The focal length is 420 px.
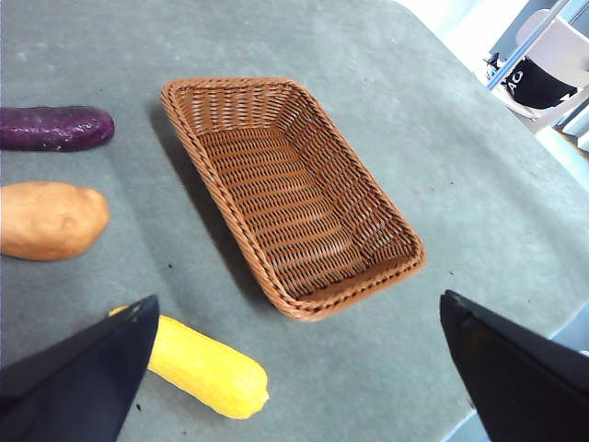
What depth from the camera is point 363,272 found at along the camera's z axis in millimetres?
460

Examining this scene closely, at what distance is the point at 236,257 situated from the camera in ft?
1.387

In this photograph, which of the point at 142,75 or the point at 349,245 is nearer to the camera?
the point at 349,245

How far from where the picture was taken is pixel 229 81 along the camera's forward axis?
0.490 meters

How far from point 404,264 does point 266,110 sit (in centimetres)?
26.9

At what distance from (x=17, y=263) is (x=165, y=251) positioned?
0.375 feet

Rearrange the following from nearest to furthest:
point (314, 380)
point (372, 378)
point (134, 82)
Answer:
1. point (314, 380)
2. point (372, 378)
3. point (134, 82)

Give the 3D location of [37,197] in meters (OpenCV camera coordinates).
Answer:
(-0.197, -0.018, 0.313)

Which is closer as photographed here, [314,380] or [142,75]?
[314,380]

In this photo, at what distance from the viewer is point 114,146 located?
445mm

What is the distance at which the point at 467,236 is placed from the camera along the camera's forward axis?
1.982 feet

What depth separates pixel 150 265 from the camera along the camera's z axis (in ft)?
1.246

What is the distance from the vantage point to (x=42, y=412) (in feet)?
0.261

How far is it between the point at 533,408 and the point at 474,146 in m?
0.764

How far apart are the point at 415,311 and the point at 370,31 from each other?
0.668m

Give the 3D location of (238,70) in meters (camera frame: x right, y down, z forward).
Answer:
(-0.093, -0.225, 0.622)

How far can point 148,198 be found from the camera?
1.386 feet

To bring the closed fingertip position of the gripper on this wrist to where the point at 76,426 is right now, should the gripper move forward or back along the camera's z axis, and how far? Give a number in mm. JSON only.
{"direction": "back", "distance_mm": 33}

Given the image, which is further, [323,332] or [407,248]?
[407,248]

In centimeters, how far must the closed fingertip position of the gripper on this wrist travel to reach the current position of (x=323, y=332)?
30.1

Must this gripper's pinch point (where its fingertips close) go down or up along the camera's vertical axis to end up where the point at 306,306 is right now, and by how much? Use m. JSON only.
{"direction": "down", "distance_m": 0.039}

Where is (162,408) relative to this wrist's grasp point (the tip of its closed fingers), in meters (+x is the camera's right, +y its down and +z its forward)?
(-0.105, 0.110, 0.191)

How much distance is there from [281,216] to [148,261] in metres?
0.150

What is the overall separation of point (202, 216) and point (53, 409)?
0.360 meters

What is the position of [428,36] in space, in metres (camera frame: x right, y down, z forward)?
(0.313, -0.458, 1.037)

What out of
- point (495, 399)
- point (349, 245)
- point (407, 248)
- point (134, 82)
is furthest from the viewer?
point (134, 82)

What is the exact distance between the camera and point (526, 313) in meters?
0.556
